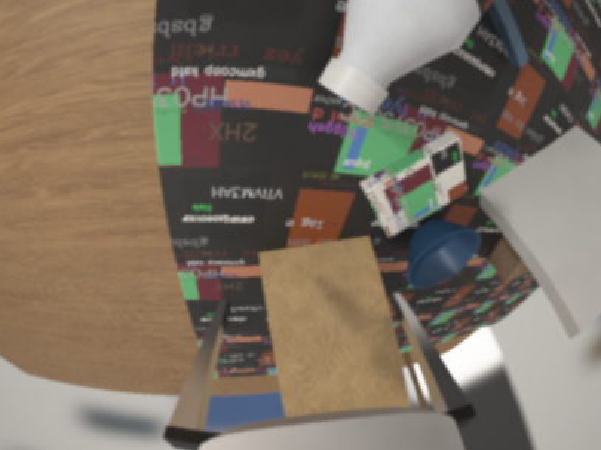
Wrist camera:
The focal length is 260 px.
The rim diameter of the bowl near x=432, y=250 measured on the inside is 3.1 inches.
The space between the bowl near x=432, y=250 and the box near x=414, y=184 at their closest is 0.6 inches.
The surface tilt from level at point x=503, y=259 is 90°.
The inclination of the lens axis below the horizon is 46°.
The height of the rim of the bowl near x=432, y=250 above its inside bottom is 1.1 inches.
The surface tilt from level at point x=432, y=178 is 0°.
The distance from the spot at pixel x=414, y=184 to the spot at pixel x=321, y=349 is 5.5 inches.
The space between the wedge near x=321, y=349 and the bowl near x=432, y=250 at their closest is 1.2 inches.
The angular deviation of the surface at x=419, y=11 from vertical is 61°.
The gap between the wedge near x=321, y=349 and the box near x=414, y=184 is 0.6 inches.
